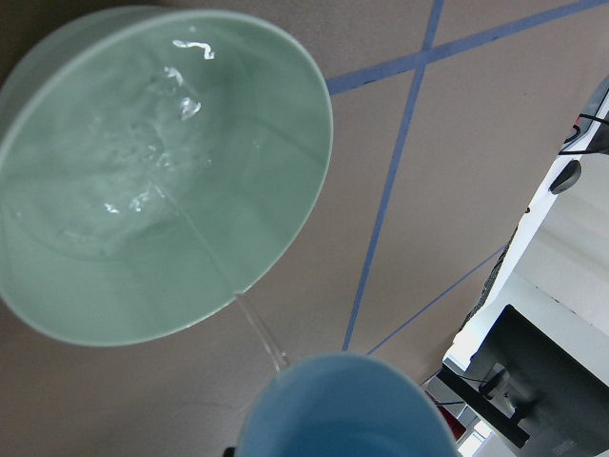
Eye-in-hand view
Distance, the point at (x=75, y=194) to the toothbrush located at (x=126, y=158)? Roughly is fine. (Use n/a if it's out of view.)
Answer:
n/a
Camera-to-point at (x=209, y=122) range? Roughly is fine.
Answer:
About 18 cm.
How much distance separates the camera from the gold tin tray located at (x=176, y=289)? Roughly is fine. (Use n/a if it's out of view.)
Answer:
n/a
pale blue plastic cup visible?
Answer:
yes
